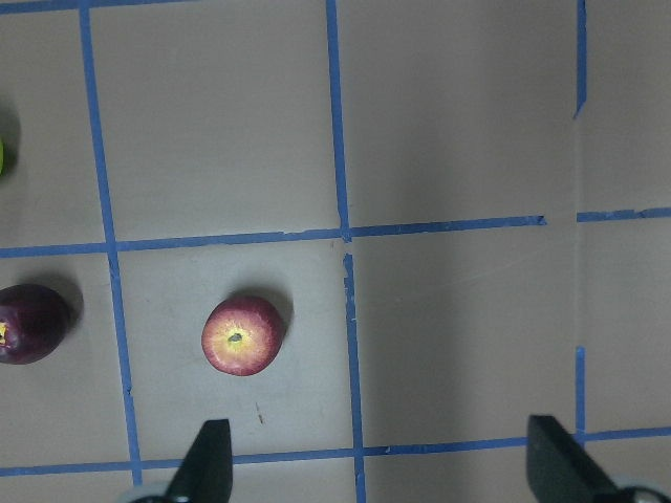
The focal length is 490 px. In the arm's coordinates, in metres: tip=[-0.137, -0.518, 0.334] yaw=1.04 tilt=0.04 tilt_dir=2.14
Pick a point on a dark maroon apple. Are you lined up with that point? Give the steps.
Dark maroon apple: pixel (31, 322)
Spot straight below the gripper: (347, 282)
Offset right in the picture ≈ -0.294 m
Offset up in the picture ≈ -0.024 m
Picture right, in the arm's axes = (cos(yaw), sin(yaw)) = (cos(1.04), sin(1.04)) = (0.506, 0.862)
Picture up, in the arm's axes = (-sin(yaw), cos(yaw)) = (-0.862, 0.506)
Move = offset right × picture right + offset up × picture up = -0.294 × (0.506, 0.862) + (-0.024) × (-0.862, 0.506) = (-0.128, -0.266) m
Goal = tip + move = (-0.137, -0.518) + (-0.128, -0.266) = (-0.265, -0.784) m
Distance to move = √((-0.128)² + (-0.266)²) = 0.295 m
Lined up (within 0.02 m)? 0.295 ≥ 0.02, so no
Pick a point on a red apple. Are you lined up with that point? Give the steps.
Red apple: pixel (241, 335)
Spot straight below the gripper: (347, 282)
Offset right in the picture ≈ -0.100 m
Offset up in the picture ≈ -0.040 m
Picture right, in the arm's axes = (cos(yaw), sin(yaw)) = (cos(1.04), sin(1.04)) = (0.506, 0.862)
Picture up, in the arm's axes = (-sin(yaw), cos(yaw)) = (-0.862, 0.506)
Move = offset right × picture right + offset up × picture up = -0.100 × (0.506, 0.862) + (-0.040) × (-0.862, 0.506) = (-0.016, -0.106) m
Goal = tip + move = (-0.137, -0.518) + (-0.016, -0.106) = (-0.153, -0.624) m
Distance to move = √((-0.016)² + (-0.106)²) = 0.107 m
Lined up (within 0.02 m)? 0.107 ≥ 0.02, so no
